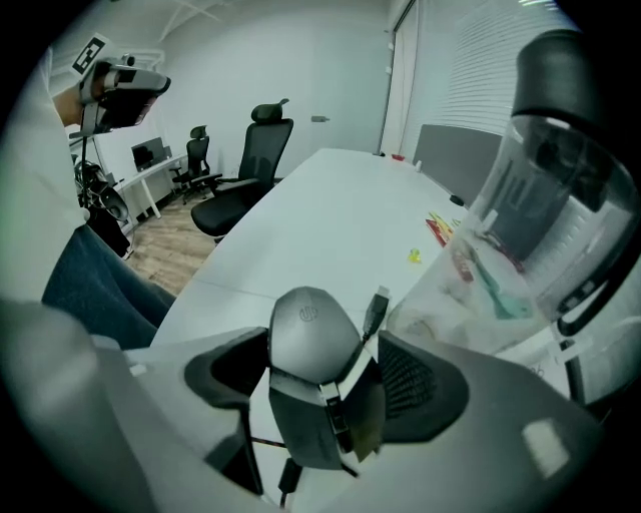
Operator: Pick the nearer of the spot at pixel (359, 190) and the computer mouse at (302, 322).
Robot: The computer mouse at (302, 322) is in front.
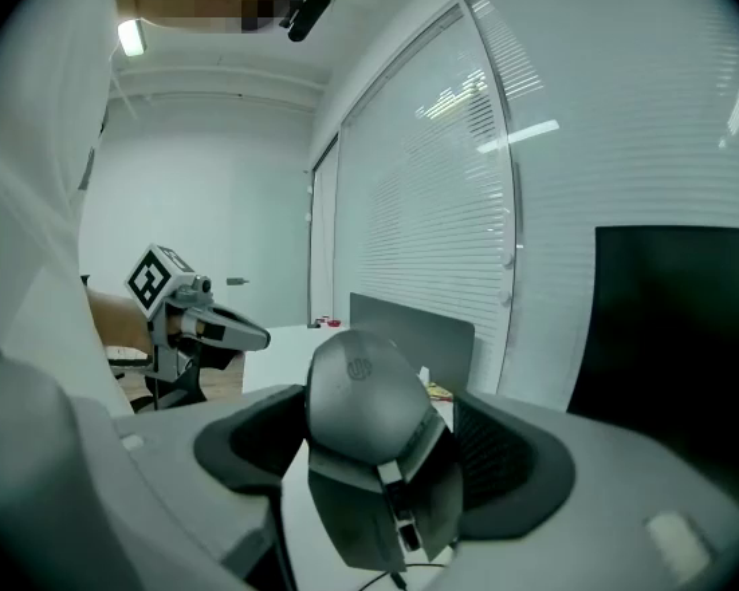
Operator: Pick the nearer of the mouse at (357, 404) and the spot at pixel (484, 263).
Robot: The mouse at (357, 404) is in front.
